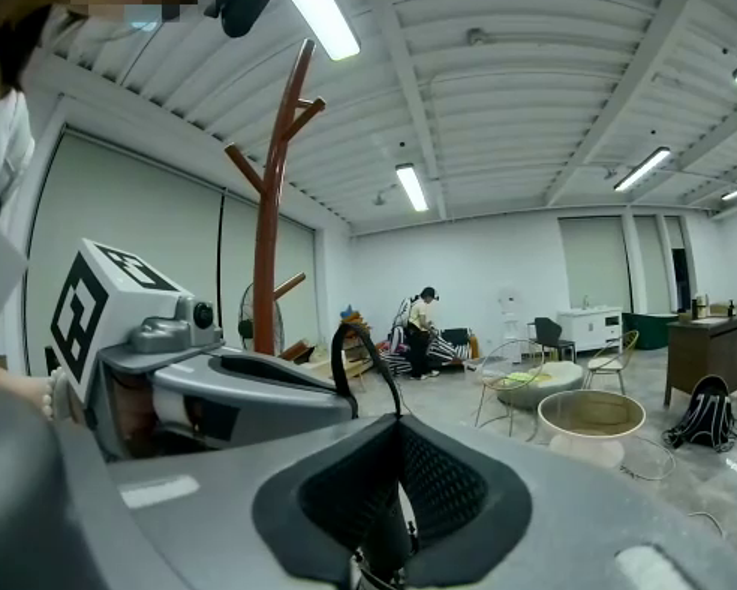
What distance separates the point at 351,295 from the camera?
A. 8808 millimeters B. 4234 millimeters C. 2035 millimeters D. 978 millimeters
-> B.
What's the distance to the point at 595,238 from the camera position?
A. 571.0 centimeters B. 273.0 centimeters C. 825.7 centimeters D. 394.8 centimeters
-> B.
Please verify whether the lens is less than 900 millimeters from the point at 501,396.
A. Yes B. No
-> B.
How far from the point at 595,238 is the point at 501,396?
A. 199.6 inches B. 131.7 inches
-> B.
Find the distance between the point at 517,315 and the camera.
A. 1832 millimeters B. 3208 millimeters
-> B.
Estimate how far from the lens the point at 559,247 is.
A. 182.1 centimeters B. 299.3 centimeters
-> B.
